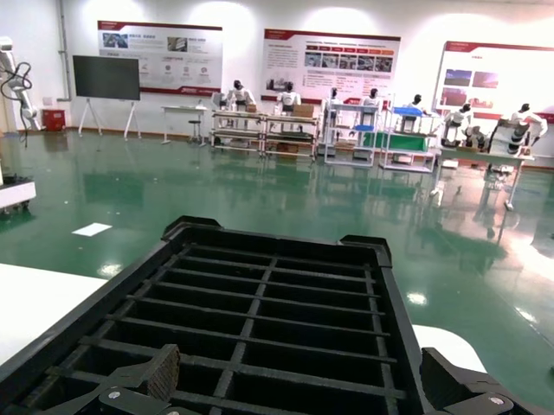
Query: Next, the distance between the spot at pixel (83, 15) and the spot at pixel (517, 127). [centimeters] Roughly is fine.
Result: 834 centimeters
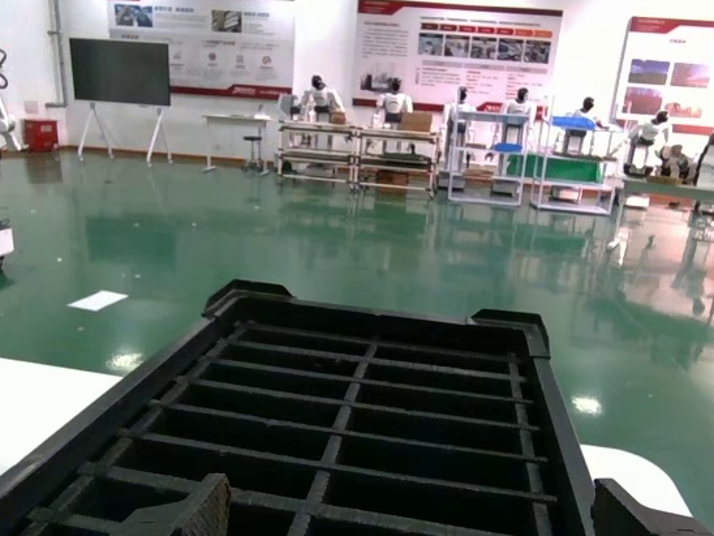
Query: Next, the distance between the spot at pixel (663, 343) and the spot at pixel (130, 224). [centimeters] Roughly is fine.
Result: 416 centimeters
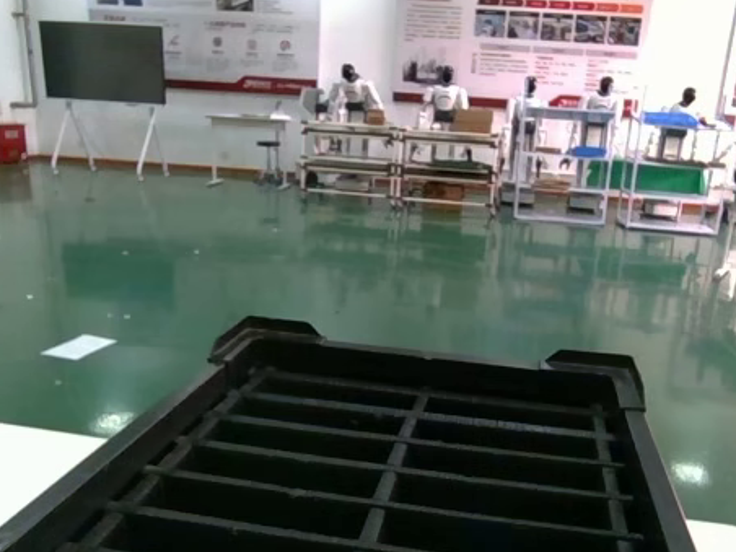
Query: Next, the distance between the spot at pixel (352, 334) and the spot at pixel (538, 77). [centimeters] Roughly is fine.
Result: 440 centimeters
